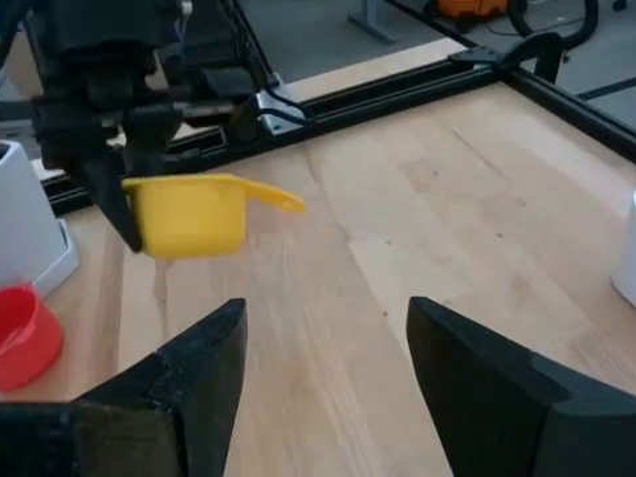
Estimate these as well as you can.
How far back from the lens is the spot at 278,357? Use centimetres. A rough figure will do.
35 cm
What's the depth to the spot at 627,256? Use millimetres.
323 mm
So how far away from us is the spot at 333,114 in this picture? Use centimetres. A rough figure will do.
59 cm
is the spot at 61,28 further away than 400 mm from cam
nope
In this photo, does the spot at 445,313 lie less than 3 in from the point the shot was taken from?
nope
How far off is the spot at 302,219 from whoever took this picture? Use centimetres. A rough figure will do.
47 cm
